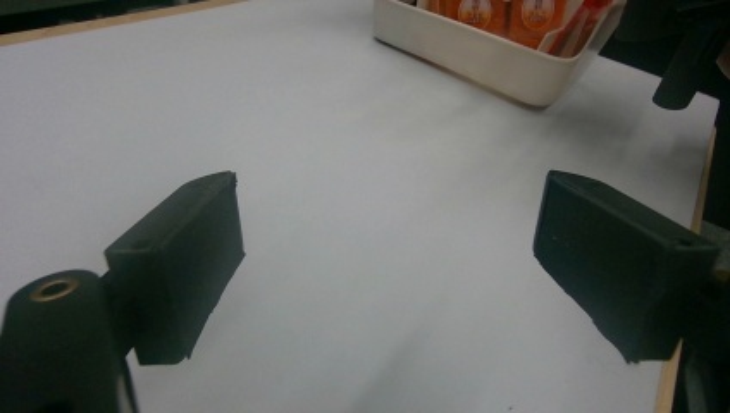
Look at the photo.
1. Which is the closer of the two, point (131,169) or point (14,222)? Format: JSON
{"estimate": "point (14,222)"}
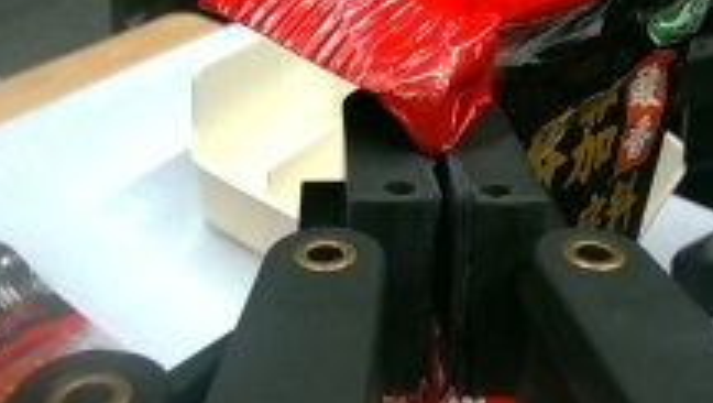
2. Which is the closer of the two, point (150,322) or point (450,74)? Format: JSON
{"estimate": "point (450,74)"}
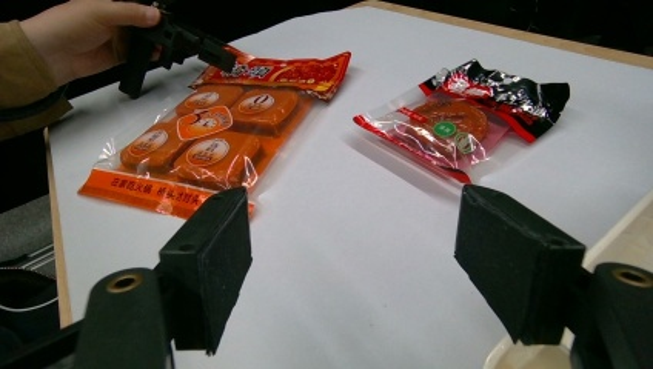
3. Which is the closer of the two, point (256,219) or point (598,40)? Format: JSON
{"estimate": "point (256,219)"}
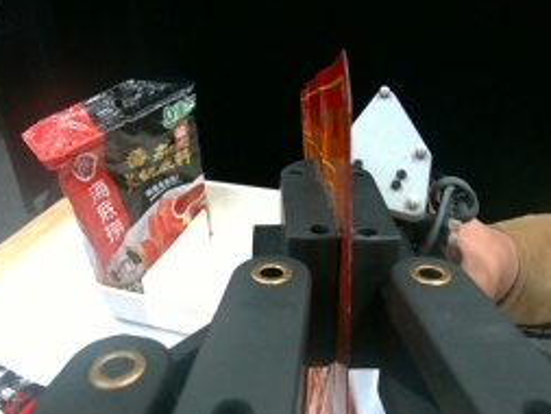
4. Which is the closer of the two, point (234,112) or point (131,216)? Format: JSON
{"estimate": "point (131,216)"}
